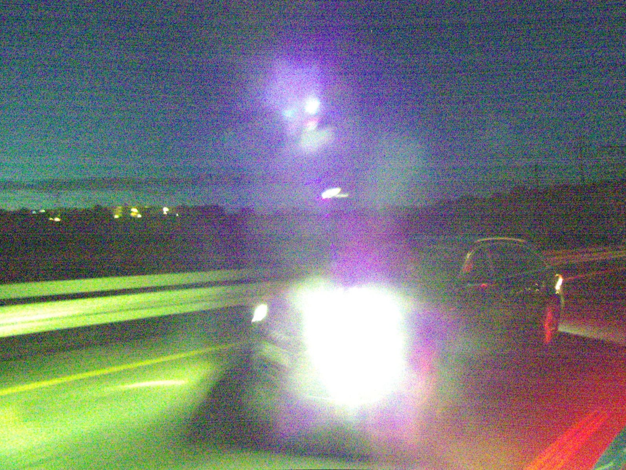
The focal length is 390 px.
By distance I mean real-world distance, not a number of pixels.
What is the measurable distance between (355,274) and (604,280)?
36.6 ft

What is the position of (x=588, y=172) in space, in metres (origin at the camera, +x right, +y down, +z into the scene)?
(45.52, -9.95, 62.10)

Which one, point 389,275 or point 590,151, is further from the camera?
point 590,151

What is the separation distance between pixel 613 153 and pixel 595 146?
286 centimetres

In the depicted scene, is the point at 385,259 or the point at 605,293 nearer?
the point at 385,259

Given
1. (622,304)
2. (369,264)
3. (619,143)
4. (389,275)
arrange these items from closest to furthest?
(389,275), (369,264), (622,304), (619,143)

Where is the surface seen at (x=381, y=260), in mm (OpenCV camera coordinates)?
(906, 325, 5055)

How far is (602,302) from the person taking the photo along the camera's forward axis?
26.3 ft

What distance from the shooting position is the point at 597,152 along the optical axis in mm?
61763

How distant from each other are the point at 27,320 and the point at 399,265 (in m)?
90.0

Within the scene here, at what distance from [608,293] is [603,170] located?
2662 inches

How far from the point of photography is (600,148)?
62443 mm

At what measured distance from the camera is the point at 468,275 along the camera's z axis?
480 centimetres

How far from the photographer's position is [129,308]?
4998cm

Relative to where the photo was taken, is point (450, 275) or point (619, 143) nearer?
point (450, 275)

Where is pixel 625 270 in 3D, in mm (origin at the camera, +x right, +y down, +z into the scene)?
(12370, 1341, 14884)

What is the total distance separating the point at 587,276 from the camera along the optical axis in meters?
12.9

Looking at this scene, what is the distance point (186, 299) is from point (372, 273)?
48764 mm

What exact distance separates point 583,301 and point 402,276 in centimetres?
546

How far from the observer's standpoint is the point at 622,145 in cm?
6052

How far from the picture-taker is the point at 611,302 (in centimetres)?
810

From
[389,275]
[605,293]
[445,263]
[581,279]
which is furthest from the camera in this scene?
[581,279]
